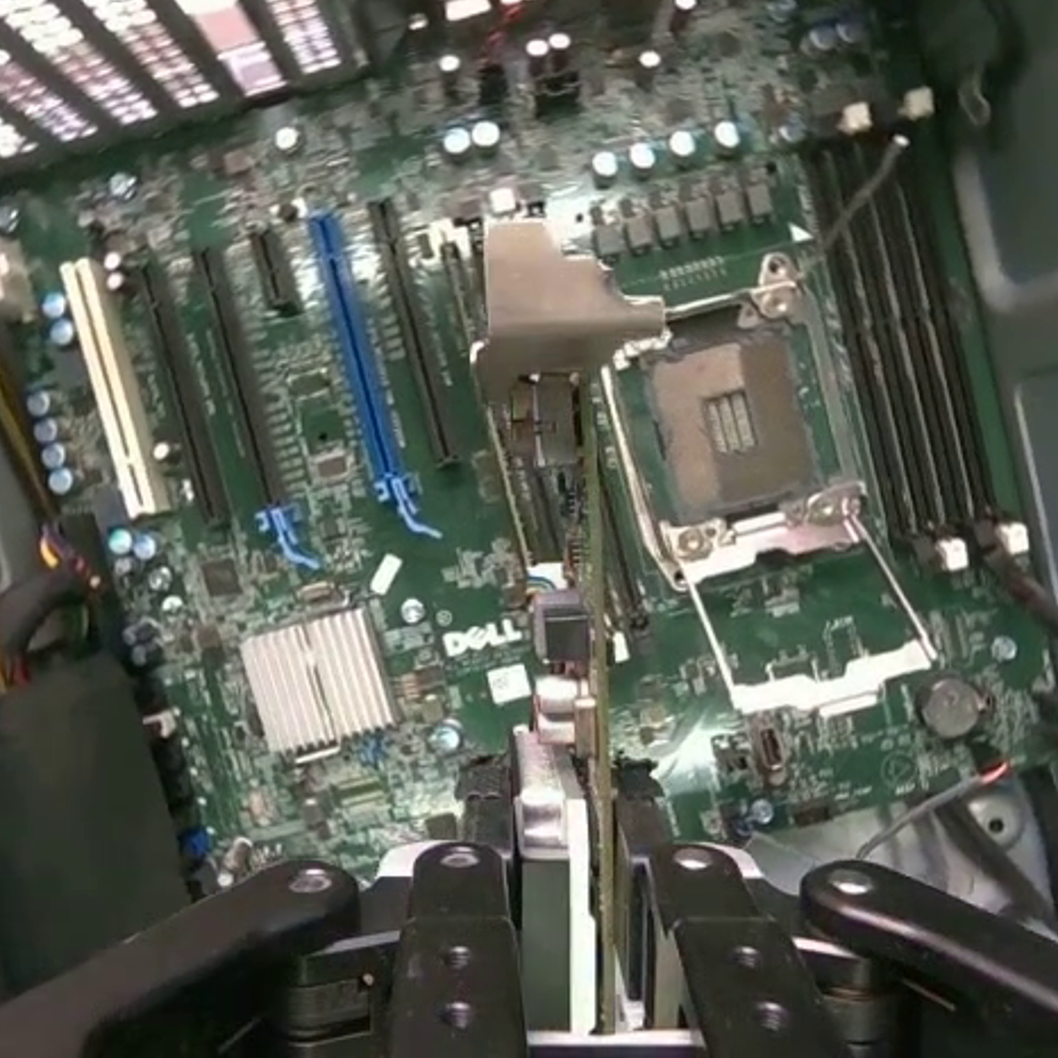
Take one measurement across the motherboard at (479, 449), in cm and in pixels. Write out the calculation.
Physical span ≈ 30.4 cm
Opposite edges: (106, 539), (980, 329)
Apparent span = sqrt((980 - 106)^2 + (539 - 329)^2) = 899 px
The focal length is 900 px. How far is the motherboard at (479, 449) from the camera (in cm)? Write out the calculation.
Distance from the camera = focal length * physical span / apparent span = 900 * 30.4 / 899 = 30.4 cm
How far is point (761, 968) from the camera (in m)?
0.080
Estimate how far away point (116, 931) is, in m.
0.245
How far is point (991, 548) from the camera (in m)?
0.286
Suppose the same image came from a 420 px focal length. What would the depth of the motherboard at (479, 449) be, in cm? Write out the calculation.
Distance from the camera = focal length * physical span / apparent span = 420 * 30.4 / 899 = 14.2 cm
